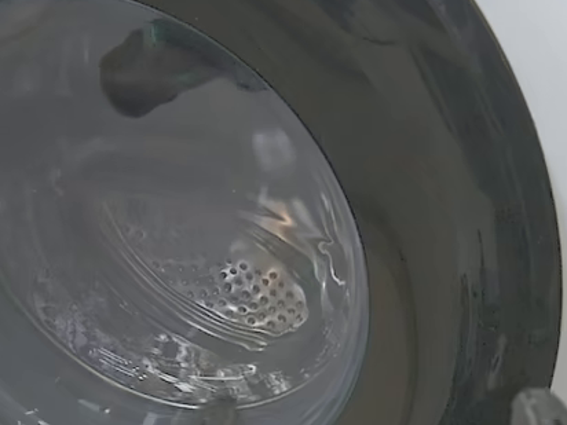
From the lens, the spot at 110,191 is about 39.3 cm away.
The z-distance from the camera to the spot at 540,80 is 29.1 cm.
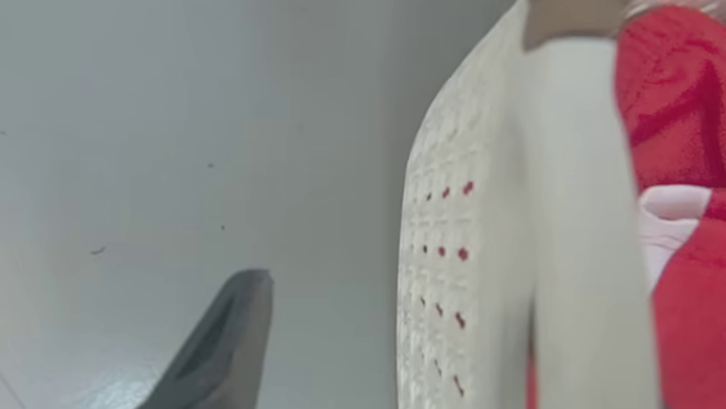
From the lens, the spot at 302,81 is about 20.3 cm away.
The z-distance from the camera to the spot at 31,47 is 19.1 cm.
